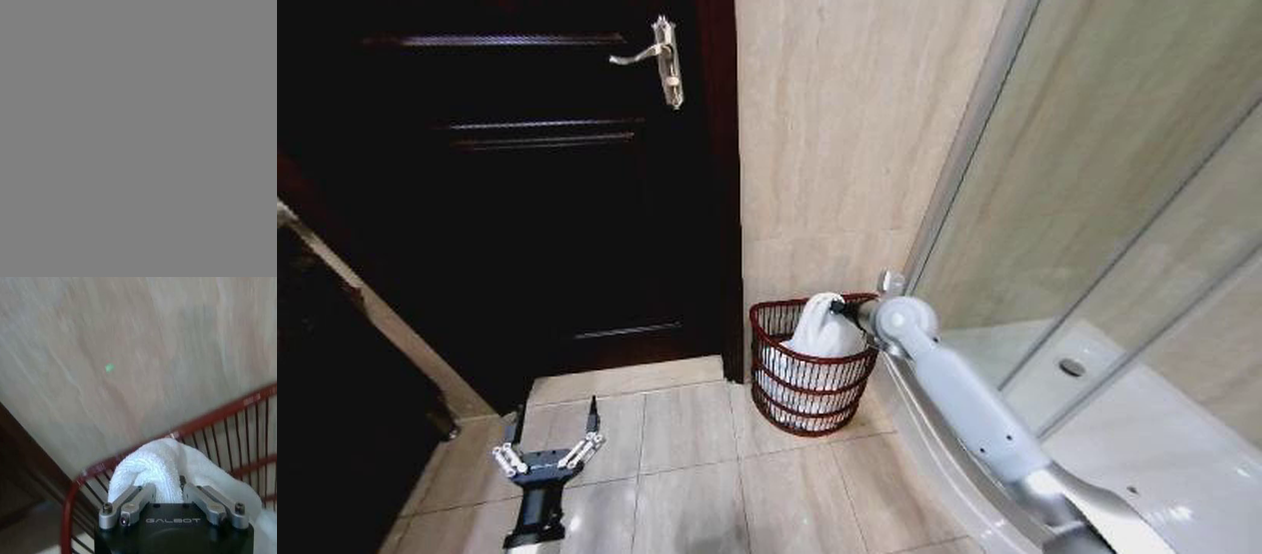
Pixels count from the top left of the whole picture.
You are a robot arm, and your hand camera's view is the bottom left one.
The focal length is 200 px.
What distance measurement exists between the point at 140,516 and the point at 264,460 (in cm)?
30.3

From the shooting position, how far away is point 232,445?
0.327 meters

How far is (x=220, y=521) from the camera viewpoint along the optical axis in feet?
0.376

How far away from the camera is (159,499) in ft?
0.510

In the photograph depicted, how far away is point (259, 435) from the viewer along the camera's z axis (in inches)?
12.12

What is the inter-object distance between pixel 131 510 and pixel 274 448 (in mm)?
309

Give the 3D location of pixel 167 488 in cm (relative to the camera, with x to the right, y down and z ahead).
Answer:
(2.4, 4.4, 15.6)

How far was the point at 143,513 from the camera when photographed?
130 millimetres

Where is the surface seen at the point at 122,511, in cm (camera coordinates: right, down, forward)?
(-0.9, 4.4, 12.2)

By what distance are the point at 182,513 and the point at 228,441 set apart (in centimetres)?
23.3

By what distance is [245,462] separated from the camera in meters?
0.344

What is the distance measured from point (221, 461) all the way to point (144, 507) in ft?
0.846

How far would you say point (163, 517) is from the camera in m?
0.126

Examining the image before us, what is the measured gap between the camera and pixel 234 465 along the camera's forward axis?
35.2 cm

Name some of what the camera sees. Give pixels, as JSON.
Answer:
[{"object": "towel", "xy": [153, 465]}]
